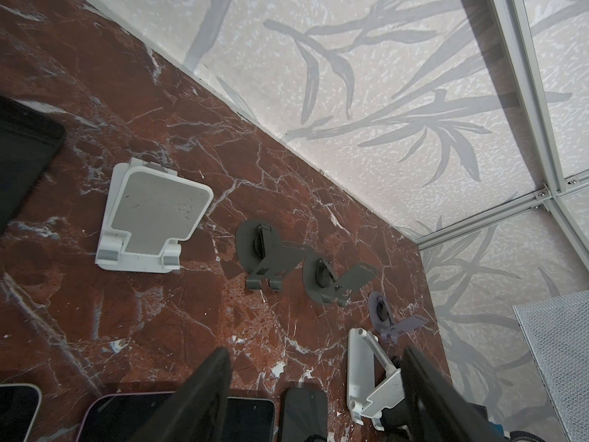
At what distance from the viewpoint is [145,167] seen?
0.195m

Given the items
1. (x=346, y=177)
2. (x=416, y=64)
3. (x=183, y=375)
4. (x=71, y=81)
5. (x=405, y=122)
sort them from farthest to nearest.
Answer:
(x=346, y=177) → (x=405, y=122) → (x=416, y=64) → (x=71, y=81) → (x=183, y=375)

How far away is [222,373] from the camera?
9.0 cm

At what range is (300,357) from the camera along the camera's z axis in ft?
1.119

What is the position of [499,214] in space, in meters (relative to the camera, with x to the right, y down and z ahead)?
(0.603, -0.018, 0.674)

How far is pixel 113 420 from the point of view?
0.662 feet

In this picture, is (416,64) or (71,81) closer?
(71,81)

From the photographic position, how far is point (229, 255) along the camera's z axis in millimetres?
330

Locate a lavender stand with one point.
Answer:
(408,324)

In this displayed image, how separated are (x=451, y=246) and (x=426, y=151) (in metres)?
0.383

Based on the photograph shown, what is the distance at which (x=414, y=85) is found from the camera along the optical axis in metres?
0.436

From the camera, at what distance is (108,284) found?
240 mm

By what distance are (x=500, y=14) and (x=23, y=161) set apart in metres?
0.558

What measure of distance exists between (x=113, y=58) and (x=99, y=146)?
0.426ft

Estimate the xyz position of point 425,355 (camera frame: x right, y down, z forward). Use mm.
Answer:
(314, 300, 566)

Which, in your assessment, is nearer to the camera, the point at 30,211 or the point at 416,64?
the point at 30,211

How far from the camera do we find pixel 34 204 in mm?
229

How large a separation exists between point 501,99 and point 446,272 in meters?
0.497
